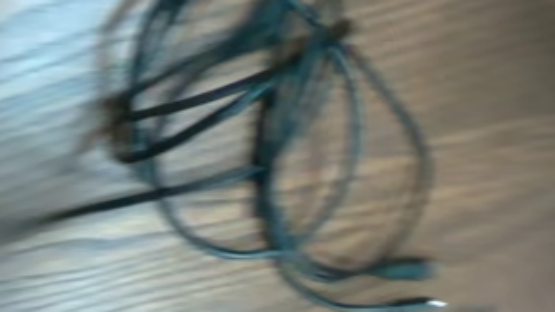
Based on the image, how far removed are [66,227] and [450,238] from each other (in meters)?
0.255

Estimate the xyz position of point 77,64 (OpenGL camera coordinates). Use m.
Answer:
(-0.098, 0.045, -0.278)

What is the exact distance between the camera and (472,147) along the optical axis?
0.413 metres

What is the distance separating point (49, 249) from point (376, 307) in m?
0.209

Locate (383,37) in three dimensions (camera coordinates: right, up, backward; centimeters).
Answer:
(6.4, 7.3, -36.7)

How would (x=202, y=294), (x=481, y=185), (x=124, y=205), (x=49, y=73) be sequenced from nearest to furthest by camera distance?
(x=49, y=73)
(x=124, y=205)
(x=202, y=294)
(x=481, y=185)

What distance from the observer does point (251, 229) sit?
1.102ft

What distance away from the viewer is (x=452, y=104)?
1.312ft

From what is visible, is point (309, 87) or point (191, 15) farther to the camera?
point (309, 87)

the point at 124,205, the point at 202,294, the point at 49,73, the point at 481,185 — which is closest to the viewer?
the point at 49,73

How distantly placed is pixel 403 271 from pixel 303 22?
0.172 metres

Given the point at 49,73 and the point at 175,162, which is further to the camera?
the point at 175,162

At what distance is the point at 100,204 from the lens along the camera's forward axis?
292mm

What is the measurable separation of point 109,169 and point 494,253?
28.2 cm

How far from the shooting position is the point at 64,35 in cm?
27.4

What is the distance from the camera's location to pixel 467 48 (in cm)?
40.1

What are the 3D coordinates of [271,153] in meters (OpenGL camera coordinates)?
(-0.004, 0.002, -0.337)

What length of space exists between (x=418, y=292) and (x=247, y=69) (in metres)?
0.192

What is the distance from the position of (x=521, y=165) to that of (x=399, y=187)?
109 millimetres

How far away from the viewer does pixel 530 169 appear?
0.443 m

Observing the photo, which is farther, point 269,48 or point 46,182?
point 269,48

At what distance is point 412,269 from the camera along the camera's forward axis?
0.395 meters

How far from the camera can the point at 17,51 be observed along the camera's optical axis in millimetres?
264
